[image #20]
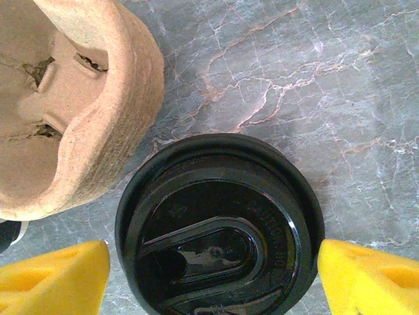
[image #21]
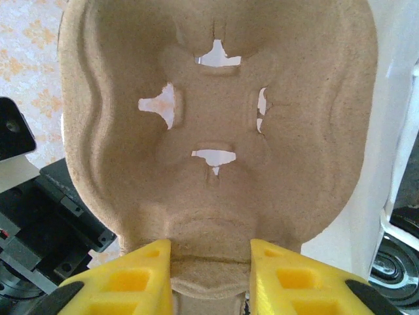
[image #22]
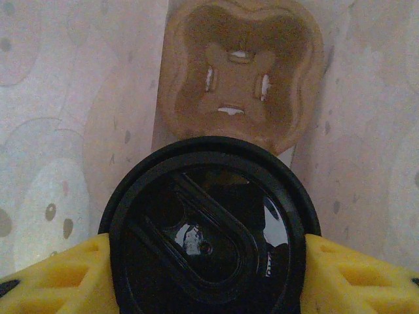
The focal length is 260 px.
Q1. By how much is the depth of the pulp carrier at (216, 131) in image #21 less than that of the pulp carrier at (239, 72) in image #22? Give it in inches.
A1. 3.2 inches.

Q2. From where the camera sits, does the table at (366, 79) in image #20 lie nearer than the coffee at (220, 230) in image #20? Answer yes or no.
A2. No.

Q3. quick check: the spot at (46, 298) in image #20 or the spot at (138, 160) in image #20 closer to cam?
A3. The spot at (46, 298) in image #20.

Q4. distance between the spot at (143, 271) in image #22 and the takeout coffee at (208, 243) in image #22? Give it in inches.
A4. 0.9 inches.

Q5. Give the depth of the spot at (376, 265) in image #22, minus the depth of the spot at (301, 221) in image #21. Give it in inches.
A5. -1.0 inches.

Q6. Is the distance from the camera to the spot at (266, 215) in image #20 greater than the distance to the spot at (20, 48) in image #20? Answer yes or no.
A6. No.

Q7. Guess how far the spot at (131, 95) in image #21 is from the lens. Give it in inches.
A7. 3.8 inches.

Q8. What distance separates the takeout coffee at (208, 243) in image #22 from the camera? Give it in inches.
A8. 3.3 inches.

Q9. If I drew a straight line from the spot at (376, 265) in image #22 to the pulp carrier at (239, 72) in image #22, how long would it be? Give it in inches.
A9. 6.7 inches.

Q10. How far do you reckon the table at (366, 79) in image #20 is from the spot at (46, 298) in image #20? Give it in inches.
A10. 6.4 inches.

